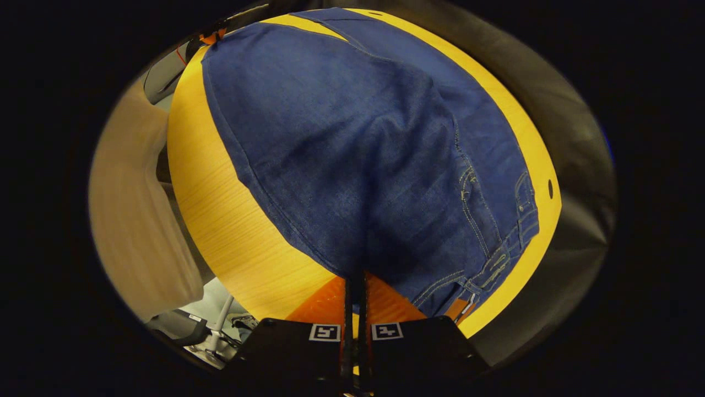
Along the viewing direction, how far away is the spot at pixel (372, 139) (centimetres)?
12.5 cm.
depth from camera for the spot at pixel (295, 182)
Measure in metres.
0.118 m.
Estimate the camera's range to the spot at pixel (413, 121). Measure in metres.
0.128 m.
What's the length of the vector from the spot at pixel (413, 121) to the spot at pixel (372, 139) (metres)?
0.044 m.
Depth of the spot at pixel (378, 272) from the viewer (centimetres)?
12.8 cm.
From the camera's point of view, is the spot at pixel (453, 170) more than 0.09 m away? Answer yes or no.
Yes.
